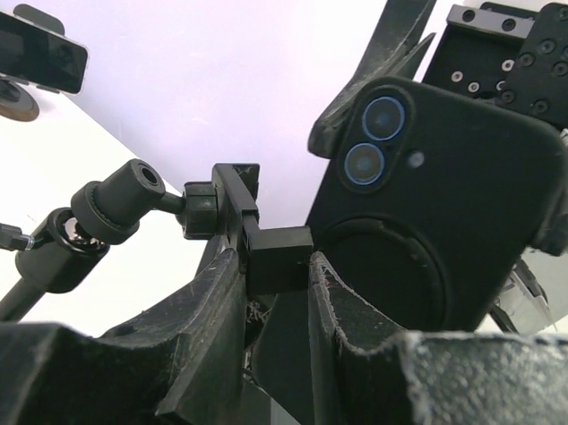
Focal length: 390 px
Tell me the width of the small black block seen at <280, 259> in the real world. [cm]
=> 2.0 cm
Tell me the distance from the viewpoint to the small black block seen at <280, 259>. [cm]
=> 13.3 cm
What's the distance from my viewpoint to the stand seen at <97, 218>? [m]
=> 0.149 m
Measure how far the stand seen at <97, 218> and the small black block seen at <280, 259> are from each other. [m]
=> 0.074 m
